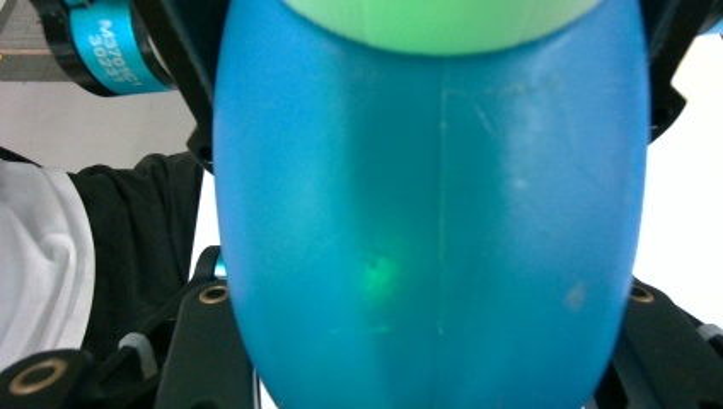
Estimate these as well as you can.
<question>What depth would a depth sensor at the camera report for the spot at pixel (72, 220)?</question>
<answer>About 32.8 cm.</answer>
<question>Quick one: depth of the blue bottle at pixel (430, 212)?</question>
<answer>About 5.0 cm.</answer>
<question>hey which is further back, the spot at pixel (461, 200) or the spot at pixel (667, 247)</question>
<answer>The spot at pixel (667, 247).</answer>
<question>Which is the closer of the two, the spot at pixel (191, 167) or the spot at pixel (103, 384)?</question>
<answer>The spot at pixel (103, 384).</answer>
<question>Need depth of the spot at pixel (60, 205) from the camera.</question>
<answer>About 32.9 cm.</answer>
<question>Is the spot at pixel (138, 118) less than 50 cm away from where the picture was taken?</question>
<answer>No.</answer>
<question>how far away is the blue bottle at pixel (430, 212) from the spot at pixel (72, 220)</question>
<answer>About 38.6 cm.</answer>
